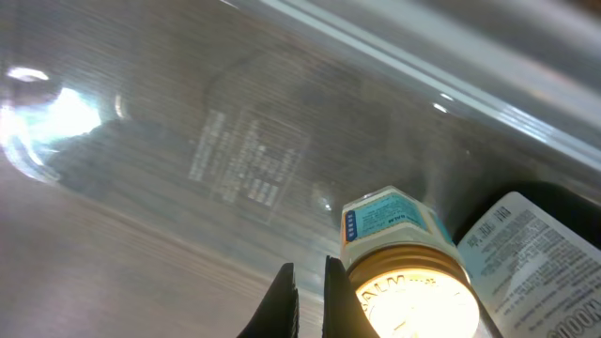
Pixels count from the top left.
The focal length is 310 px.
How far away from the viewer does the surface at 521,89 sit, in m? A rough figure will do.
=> 0.11 m
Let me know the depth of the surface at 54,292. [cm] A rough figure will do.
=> 18 cm
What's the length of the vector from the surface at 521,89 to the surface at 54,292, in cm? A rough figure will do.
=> 26 cm
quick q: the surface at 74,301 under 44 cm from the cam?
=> yep
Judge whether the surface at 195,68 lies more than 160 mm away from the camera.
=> nope
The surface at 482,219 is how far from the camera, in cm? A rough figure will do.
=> 12 cm
